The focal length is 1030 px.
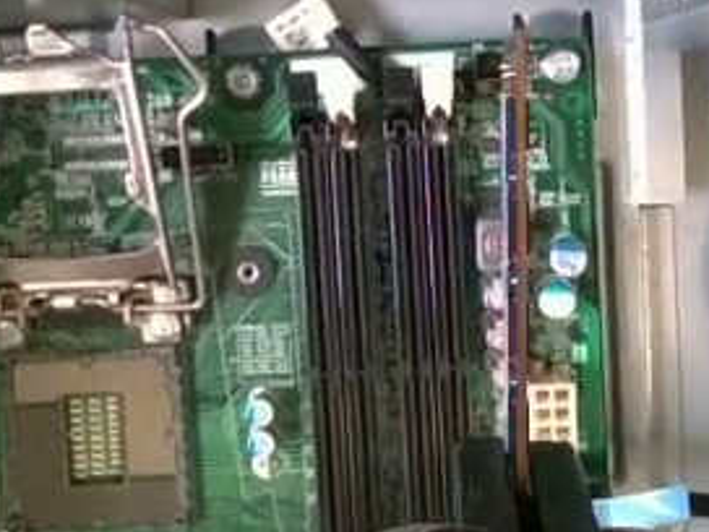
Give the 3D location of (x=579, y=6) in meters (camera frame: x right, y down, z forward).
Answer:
(0.053, -0.061, 0.234)

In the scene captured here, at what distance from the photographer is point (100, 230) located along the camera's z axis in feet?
0.789

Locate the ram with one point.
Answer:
[517,249]

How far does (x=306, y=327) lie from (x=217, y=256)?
2.6cm

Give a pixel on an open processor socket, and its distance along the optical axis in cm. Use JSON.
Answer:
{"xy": [69, 272], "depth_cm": 23.6}

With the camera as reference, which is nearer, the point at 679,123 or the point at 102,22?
the point at 102,22

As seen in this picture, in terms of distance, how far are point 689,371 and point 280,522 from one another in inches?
4.10

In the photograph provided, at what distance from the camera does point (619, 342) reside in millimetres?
247

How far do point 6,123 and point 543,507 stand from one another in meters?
0.159

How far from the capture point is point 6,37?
211 millimetres

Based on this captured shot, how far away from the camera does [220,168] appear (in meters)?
0.234

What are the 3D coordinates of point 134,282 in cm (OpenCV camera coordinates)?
(-4.9, 0.3, 23.6)

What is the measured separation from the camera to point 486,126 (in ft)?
0.754

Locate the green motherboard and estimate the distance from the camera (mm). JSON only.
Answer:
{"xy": [267, 350], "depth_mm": 243}

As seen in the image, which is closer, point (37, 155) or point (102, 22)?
point (102, 22)

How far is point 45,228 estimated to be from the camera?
0.241 meters

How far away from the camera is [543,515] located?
0.131 metres

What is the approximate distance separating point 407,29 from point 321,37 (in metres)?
0.022

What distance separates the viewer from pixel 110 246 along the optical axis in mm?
240

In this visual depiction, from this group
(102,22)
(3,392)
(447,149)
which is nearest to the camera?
(102,22)
